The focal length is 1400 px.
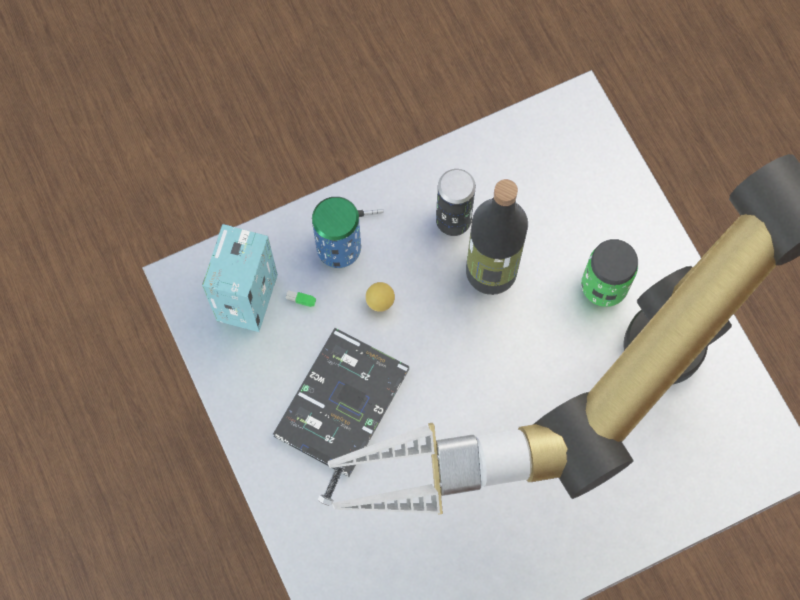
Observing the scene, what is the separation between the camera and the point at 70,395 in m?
2.80

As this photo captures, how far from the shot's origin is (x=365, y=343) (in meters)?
2.00

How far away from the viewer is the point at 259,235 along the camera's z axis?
74.67 inches

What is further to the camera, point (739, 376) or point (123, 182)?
point (123, 182)

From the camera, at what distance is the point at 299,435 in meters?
1.96

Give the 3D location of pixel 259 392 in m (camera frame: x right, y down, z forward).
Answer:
(-0.200, 0.132, 1.992)

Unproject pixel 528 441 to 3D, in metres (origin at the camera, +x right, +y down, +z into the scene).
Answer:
(0.150, 0.165, 1.635)

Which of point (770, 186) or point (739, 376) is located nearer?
point (770, 186)

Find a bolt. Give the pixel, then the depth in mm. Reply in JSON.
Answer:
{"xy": [331, 487], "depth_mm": 1613}

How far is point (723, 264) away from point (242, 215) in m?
1.49

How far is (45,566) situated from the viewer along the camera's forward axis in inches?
105.85

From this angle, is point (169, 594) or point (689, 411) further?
point (169, 594)

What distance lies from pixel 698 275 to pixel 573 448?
248 mm

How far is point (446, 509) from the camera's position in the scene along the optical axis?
1938 mm

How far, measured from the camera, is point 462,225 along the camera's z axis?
2.03 m

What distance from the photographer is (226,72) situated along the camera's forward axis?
3023 mm

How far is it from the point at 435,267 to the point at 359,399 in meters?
0.23

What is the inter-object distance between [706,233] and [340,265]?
113.2 cm
